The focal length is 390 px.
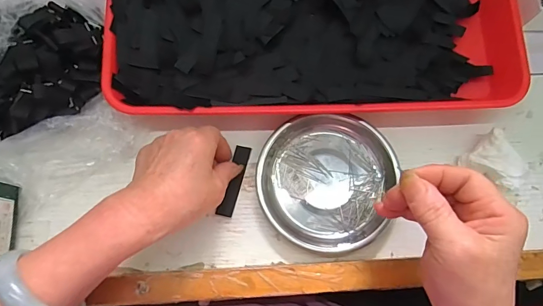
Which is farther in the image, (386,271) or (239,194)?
(239,194)

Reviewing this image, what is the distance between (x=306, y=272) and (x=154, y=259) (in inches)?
5.50

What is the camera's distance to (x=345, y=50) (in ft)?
1.24

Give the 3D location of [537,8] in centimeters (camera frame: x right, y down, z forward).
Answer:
(26.1, -14.1, 37.8)

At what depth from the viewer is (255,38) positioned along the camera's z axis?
14.82 inches

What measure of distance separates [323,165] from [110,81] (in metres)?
0.21

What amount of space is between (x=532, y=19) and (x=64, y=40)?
0.45 metres

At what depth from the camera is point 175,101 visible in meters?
0.36

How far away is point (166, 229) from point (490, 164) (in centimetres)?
29.1

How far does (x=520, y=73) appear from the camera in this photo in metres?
0.36

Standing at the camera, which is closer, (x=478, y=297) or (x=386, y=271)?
(x=478, y=297)

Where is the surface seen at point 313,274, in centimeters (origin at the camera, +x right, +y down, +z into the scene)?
(3.5, 10.2, 32.3)

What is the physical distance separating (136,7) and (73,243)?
0.24 m

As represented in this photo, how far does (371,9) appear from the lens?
1.253 ft

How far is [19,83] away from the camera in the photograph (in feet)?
1.18

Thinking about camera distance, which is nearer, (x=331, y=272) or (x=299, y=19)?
(x=331, y=272)

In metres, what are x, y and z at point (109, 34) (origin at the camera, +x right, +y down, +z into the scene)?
(-0.152, -0.110, 0.361)

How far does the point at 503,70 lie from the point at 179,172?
0.33 meters

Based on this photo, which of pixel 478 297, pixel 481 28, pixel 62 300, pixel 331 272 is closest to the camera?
pixel 478 297

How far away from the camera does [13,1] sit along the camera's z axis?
0.36 m

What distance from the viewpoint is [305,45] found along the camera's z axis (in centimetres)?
37.8

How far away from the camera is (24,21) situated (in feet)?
1.19

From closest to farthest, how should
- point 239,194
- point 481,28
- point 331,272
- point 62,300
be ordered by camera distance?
point 62,300
point 331,272
point 239,194
point 481,28
